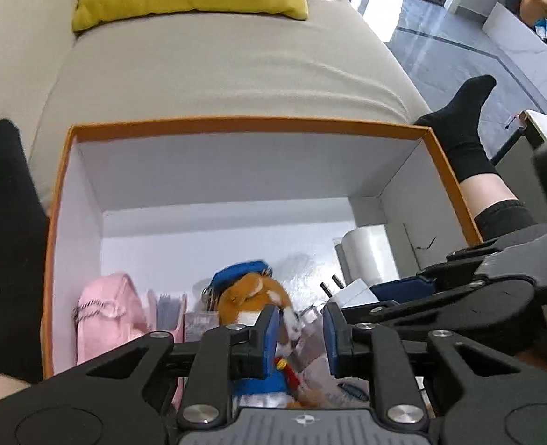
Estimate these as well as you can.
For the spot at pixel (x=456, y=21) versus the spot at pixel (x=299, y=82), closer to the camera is the spot at pixel (x=299, y=82).
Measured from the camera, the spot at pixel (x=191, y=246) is 31 cm away.
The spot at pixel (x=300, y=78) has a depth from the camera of 48 cm.
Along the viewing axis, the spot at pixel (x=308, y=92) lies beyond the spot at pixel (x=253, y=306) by 24 cm.
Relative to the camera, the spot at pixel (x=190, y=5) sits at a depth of 53 cm.
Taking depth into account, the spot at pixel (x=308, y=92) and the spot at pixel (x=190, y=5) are 30 cm apart.
